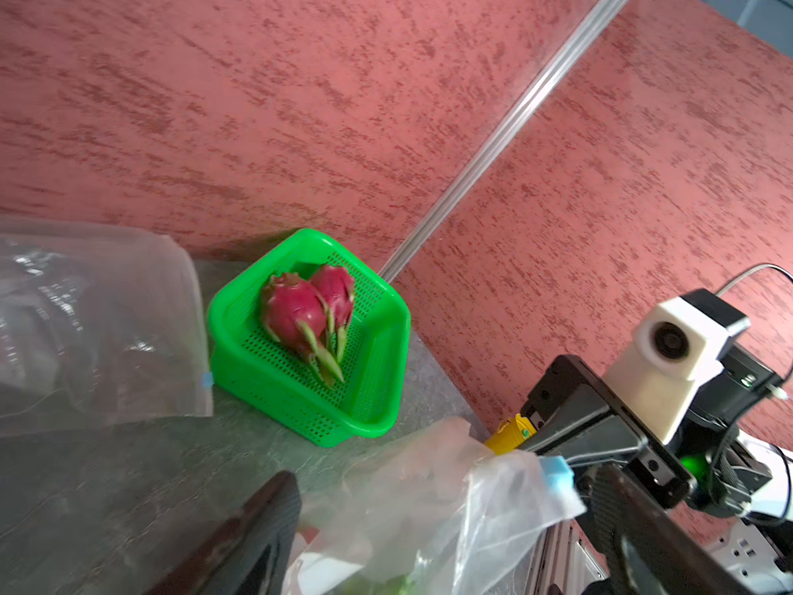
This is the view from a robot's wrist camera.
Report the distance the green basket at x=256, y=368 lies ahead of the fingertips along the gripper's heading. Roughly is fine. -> around 9 in
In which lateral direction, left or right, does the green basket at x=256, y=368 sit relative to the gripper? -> left
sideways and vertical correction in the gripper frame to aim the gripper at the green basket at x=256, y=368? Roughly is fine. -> left: 8 in, down: 6 in
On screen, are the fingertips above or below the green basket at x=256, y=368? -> below
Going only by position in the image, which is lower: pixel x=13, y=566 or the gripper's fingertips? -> pixel x=13, y=566
